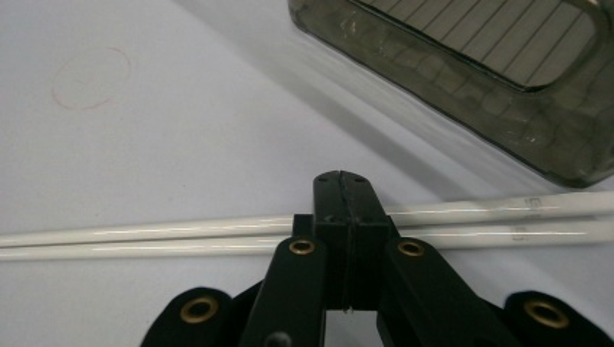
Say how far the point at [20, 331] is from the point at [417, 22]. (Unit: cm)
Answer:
about 21 cm
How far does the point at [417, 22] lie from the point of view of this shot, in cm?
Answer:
about 15 cm
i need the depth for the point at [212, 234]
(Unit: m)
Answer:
about 0.12 m
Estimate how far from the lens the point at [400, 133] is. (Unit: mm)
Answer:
about 129 mm
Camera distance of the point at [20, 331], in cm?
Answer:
about 11 cm
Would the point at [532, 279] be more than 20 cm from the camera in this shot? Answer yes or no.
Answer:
no
